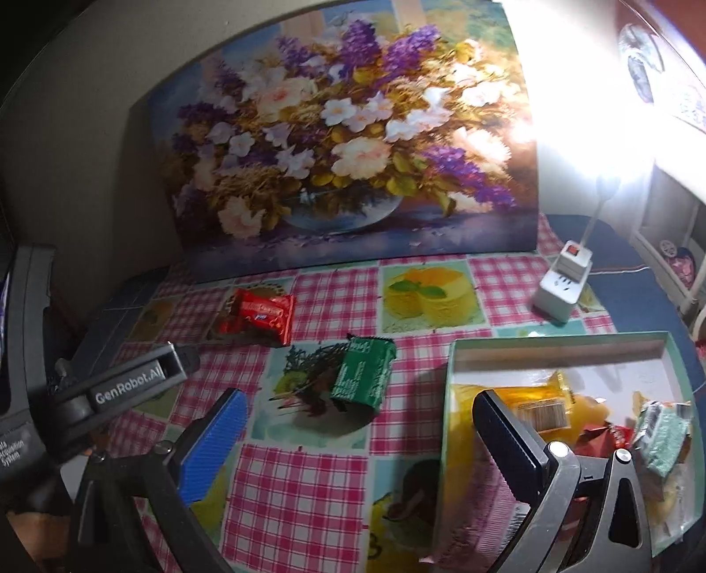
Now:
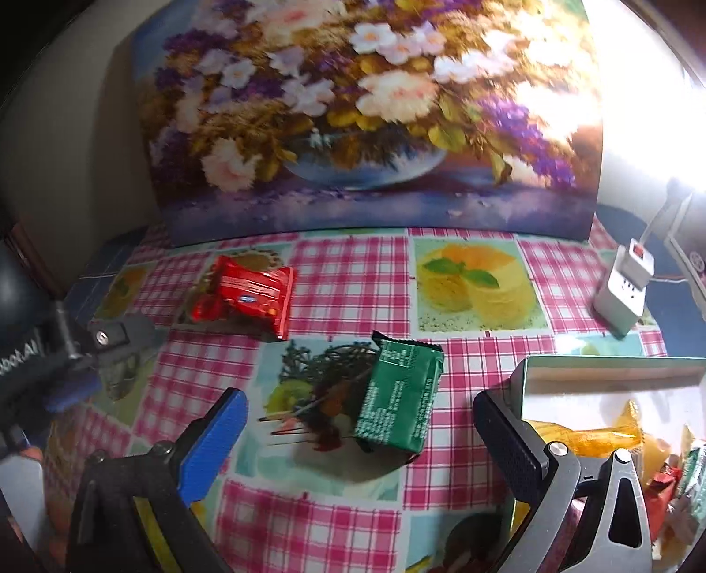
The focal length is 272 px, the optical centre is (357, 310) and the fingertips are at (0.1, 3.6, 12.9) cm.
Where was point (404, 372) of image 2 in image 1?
[365, 356]
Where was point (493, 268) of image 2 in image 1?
[443, 283]
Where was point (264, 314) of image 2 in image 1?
[273, 327]
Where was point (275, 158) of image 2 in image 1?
[275, 212]
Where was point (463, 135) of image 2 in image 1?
[413, 182]
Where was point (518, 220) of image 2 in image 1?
[467, 242]
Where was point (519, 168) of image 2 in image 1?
[462, 201]
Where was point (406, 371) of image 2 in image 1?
[366, 355]
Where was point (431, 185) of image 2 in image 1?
[394, 224]
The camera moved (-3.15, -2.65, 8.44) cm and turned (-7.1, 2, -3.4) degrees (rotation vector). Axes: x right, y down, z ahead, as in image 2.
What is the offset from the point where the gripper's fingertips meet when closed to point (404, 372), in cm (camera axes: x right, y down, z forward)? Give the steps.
Same point in image 1: (365, 356)
Lens distortion: small
With the camera's turn undone = (365, 356) rotated by (7.1, -2, 3.4) degrees = (354, 322)
Parallax in x = 354 − 404 = -50 px
Pixels from centre = 354 − 357 = -3 px
Depth = (focal length × move right − pixels from centre × move ahead) / parallax = (272 × (-3.15) − (-3) × 8.44) / (-50) = (-856.8 − (-25.32)) / (-50) = -831.48 / (-50) = 16.6 cm
Right of the camera ≈ 3.0 cm
Down from the camera ≈ 3.9 cm
Offset = (right, down, depth) − fingertips = (3.0, 3.9, 16.6) − (0.1, 3.6, 12.9) = (2.9, 0.3, 3.7) cm
Would the fingertips close on that exact spot? no
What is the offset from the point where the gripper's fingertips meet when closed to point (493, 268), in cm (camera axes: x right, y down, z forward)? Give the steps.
Same point in image 1: (443, 283)
Lens distortion: too large to triangulate
Depth by eye ≈ 23.3 cm
Right of the camera ≈ 13.0 cm
Down from the camera ≈ -4.0 cm
Offset = (right, down, depth) − fingertips = (13.0, -4.0, 23.3) − (0.1, 3.6, 12.9) = (12.9, -7.6, 10.4) cm
Would the fingertips close on that exact spot? no
